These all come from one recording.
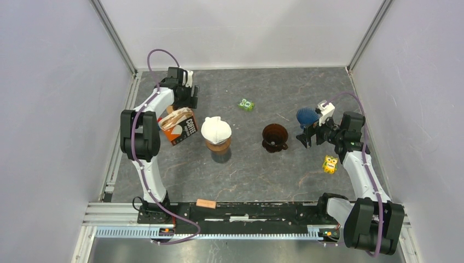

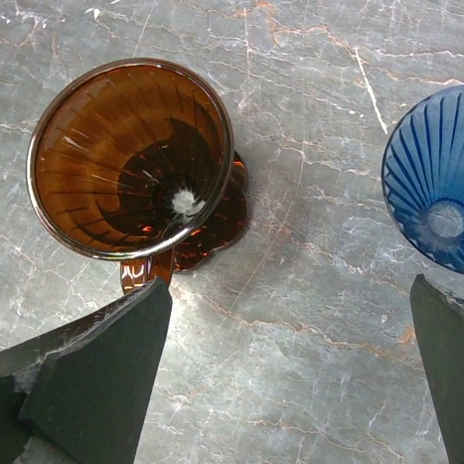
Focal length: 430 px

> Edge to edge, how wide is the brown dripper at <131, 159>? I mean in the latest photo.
I'd say 0.104 m.
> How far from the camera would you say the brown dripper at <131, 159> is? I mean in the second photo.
0.259 m or so.
